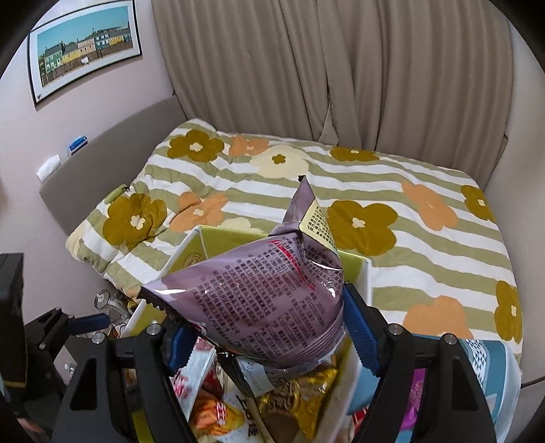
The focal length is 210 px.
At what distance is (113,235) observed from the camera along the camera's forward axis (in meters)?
0.634

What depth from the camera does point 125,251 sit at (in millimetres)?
666

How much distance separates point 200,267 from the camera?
8.3 centimetres

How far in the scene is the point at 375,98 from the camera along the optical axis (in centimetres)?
85.6

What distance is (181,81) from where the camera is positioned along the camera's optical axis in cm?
102.4

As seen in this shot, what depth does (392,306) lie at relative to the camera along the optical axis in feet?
1.427

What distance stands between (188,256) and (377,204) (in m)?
0.654

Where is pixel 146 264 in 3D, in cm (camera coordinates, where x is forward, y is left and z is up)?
(63.5, 44.4, -11.1)

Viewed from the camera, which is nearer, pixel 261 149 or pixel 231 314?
pixel 231 314

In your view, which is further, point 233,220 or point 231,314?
point 233,220

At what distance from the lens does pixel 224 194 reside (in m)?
0.847

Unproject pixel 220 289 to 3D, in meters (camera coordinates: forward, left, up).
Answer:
(0.078, 0.020, -0.022)

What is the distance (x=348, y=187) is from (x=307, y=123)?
0.575m

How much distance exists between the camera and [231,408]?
17.6 centimetres

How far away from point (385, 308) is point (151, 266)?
72.6 cm

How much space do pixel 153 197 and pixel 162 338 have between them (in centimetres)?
87.4

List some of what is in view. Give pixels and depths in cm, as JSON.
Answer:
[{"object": "purple snack bag", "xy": [258, 307], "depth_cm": 8.0}, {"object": "flowered bedspread", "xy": [358, 218], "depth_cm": 66.9}, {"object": "curtain", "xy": [341, 68], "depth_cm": 78.3}]

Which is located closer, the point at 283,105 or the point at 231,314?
the point at 231,314
